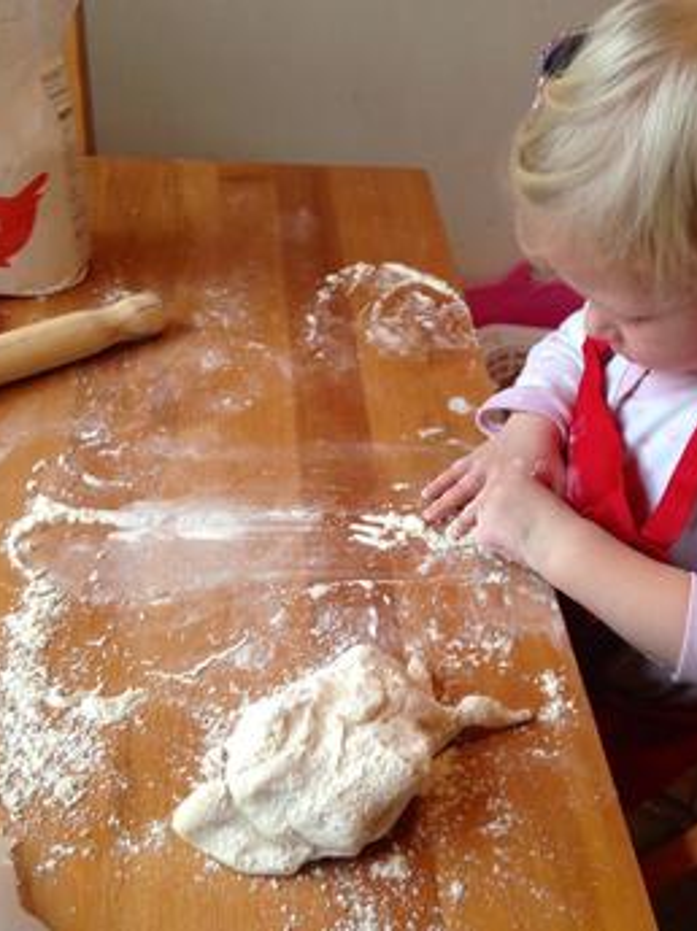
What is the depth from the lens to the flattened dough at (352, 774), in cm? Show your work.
Opposite edges: (173, 828), (533, 715)
Real span across the view ≈ 19.2 cm
Span in pixels = √((533 - 173)² + (828 - 715)²) = 377 px
Focal length ≈ 1090 px
Depth = focal length × real span / span in pixels = 1090 × 19.2 / 377 = 55.5 cm
